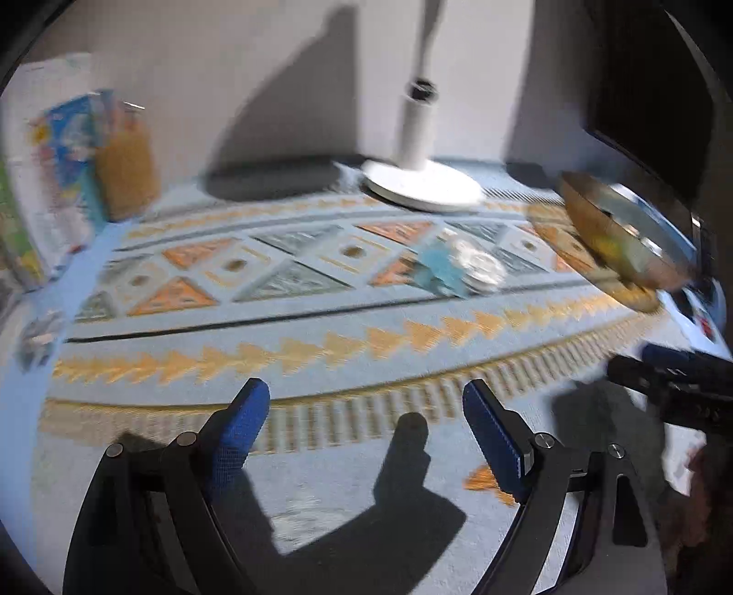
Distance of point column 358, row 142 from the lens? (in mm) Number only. 374
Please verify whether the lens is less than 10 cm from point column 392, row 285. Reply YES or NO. NO
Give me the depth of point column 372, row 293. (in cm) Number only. 20.0
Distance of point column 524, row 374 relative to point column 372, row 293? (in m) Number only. 0.119
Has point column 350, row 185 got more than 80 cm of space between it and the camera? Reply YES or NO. NO
